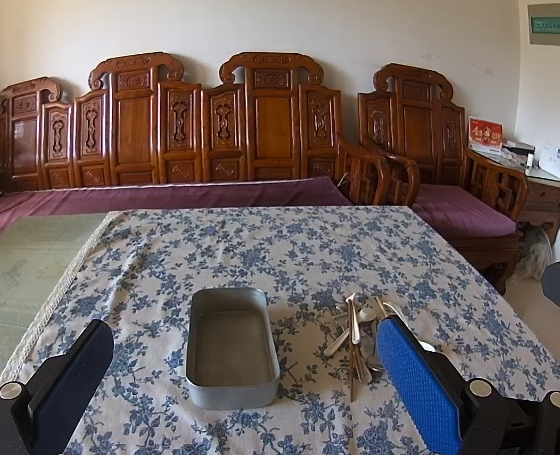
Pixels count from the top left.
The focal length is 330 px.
> From where this photo was taken, how far away is the spot at column 177, row 6? [meters]
approximately 1.34 m
> Camera distance of the spot at column 452, row 47? [meters]
approximately 1.56 m
> Which one is more in the foreground, the spot at column 390, row 216 or the spot at column 188, row 135?
the spot at column 390, row 216
